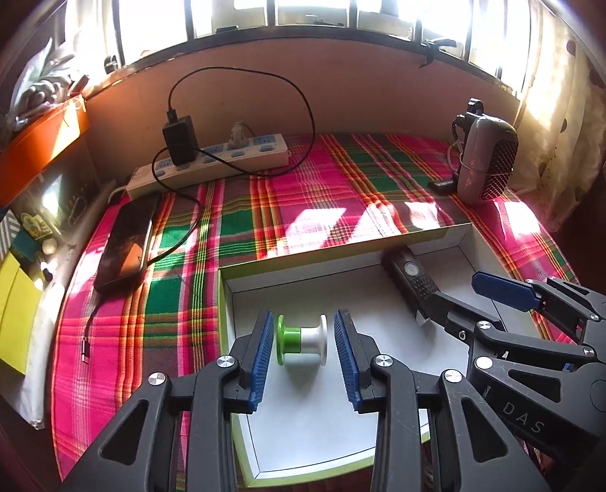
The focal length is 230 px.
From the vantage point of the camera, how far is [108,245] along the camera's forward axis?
0.214 m

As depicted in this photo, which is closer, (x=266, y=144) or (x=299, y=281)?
(x=299, y=281)

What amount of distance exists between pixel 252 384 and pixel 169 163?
14.18 inches

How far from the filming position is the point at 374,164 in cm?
32.9

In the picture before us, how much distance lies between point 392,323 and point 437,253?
9.5 centimetres

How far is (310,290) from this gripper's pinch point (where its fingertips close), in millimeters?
58

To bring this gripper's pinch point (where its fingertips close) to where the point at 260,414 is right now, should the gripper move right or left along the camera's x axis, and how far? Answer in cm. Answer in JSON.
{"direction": "left", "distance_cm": 2.8}

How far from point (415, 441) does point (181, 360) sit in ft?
0.555

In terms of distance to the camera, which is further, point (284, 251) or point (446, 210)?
point (446, 210)

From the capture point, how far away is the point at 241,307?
17.9 centimetres

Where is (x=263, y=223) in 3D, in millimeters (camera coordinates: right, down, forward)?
(-41, -35, 238)

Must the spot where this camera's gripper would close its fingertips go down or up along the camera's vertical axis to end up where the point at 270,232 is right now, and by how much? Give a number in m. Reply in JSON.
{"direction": "up", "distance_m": 0.059}

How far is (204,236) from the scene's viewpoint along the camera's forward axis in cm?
23.3

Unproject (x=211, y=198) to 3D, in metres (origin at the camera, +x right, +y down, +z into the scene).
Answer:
(-0.117, -0.075, 0.277)

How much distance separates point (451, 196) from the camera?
0.282m

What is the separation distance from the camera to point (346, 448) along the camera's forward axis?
0.367 feet

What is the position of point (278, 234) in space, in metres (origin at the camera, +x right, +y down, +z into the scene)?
(-0.024, -0.023, 0.230)

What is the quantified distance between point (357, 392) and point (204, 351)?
131 millimetres

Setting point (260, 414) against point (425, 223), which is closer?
point (260, 414)

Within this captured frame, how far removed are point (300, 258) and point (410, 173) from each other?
10.19 inches

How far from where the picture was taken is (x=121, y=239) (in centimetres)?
22.0

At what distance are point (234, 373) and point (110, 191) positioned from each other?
481mm

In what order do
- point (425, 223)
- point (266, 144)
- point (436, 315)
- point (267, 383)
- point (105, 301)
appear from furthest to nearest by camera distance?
point (266, 144) → point (425, 223) → point (105, 301) → point (267, 383) → point (436, 315)

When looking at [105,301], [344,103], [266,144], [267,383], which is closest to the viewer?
[267,383]

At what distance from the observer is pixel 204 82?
0.944 ft

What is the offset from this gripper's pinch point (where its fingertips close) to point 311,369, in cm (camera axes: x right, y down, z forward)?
(0.6, 4.3, 1.8)

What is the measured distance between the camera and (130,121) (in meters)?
0.288
